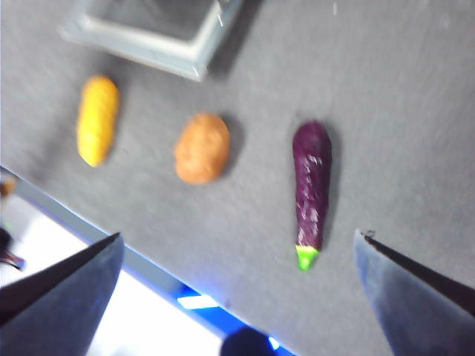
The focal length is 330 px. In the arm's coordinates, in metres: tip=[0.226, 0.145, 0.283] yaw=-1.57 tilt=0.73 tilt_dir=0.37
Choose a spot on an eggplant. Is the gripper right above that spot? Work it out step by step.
Eggplant: pixel (312, 144)
Going straight down, the gripper lands at: (314, 267)
Offset right in the picture ≈ 0.011 m
Offset up in the picture ≈ 0.129 m
Picture right, in the arm's axes = (cos(yaw), sin(yaw)) = (cos(-1.57), sin(-1.57)) = (0.001, -1.000)
Picture up, in the arm's axes = (-sin(yaw), cos(yaw)) = (1.000, 0.001)
Move = offset right × picture right + offset up × picture up = 0.011 × (0.001, -1.000) + 0.129 × (1.000, 0.001) = (0.129, -0.011) m
Goal = tip + move = (0.226, 0.145) + (0.129, -0.011) = (0.355, 0.134) m
Length of the move = √(0.129² + (-0.011)²) = 0.129 m
Lined up (within 0.02 m)? 0.129 ≥ 0.02, so no
